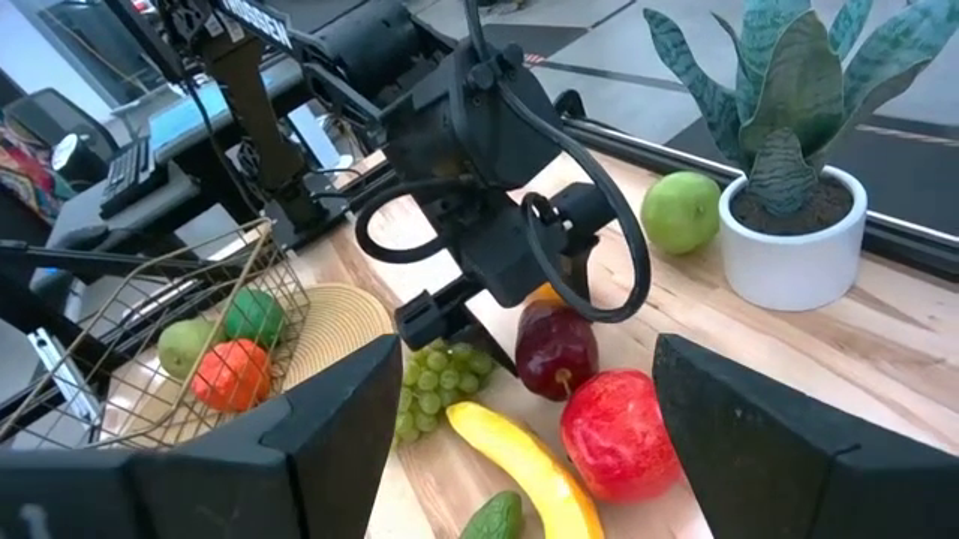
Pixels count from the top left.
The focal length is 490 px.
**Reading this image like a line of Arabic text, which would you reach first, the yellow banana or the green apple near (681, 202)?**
the green apple

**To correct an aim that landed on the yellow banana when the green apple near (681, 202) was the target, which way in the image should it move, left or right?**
right

